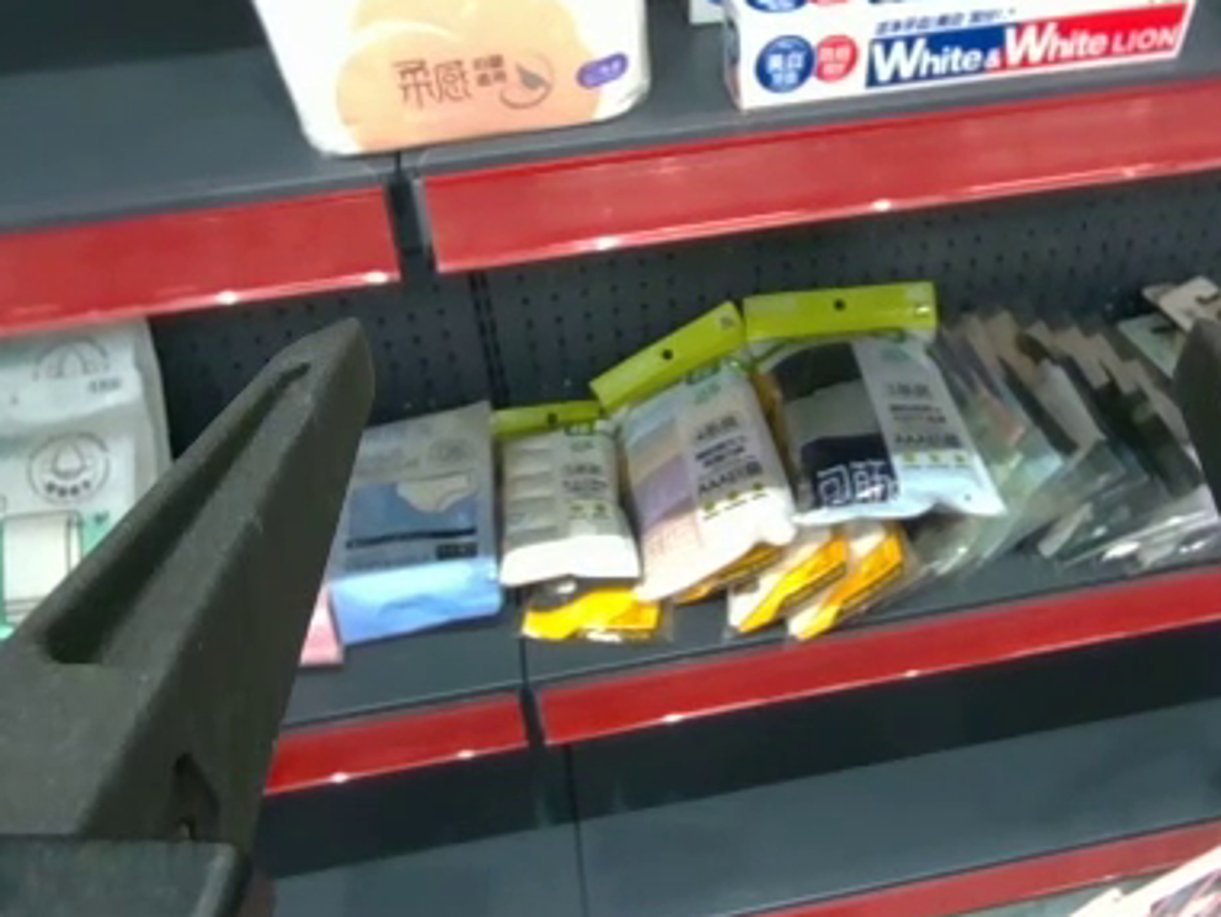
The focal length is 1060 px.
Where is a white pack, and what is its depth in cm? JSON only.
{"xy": [556, 447], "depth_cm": 84.6}
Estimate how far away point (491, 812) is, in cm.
105.3
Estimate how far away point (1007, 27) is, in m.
0.458
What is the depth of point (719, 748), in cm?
108.0
